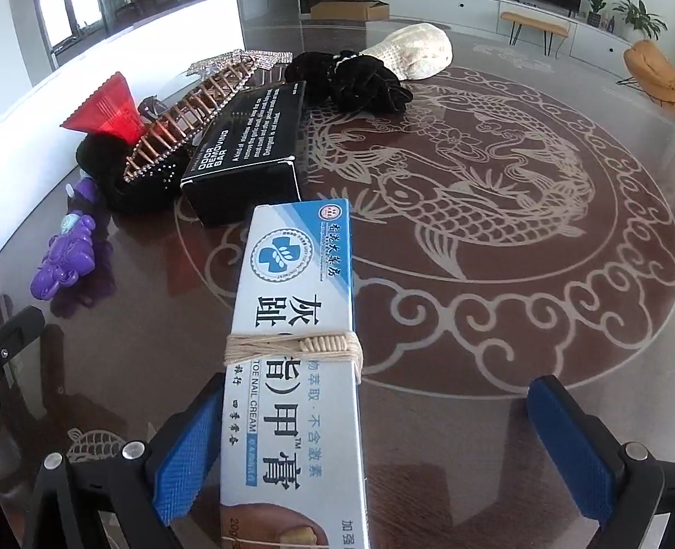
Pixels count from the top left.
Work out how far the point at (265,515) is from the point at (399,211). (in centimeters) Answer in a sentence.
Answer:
It's about 15 centimeters.
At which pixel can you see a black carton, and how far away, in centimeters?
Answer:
(248,150), 15 centimeters
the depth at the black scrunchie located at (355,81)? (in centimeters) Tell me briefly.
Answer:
21 centimeters from the camera.
